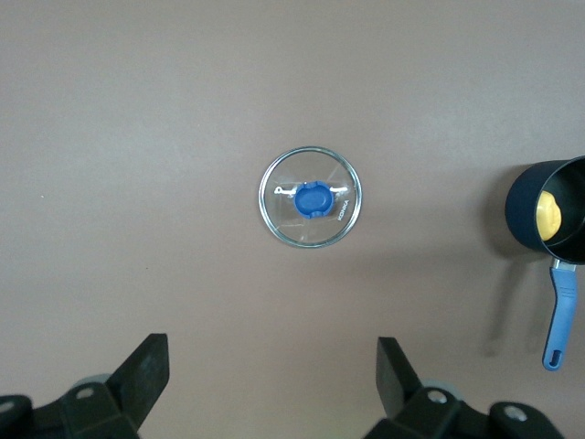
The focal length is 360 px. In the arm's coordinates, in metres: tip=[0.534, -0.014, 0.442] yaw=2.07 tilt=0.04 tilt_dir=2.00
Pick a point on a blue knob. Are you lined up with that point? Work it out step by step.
Blue knob: pixel (313, 197)
Going straight down, the gripper lands at: (279, 236)
Offset right in the picture ≈ 0.055 m
Offset up in the picture ≈ 0.068 m
Picture right, in the arm's axes = (cos(yaw), sin(yaw)) = (cos(2.07), sin(2.07)) = (-0.479, 0.878)
Picture up, in the arm's axes = (-sin(yaw), cos(yaw)) = (-0.878, -0.479)
Move = offset right · picture right + offset up · picture up = 0.055 · (-0.479, 0.878) + 0.068 · (-0.878, -0.479) = (-0.086, 0.016) m
Target = tip + move = (0.534, -0.014) + (-0.086, 0.016) = (0.448, 0.002) m
Distance to move = √((-0.086)² + 0.016²) = 0.087 m
Lined up (within 0.02 m)? 0.087 ≥ 0.02, so no
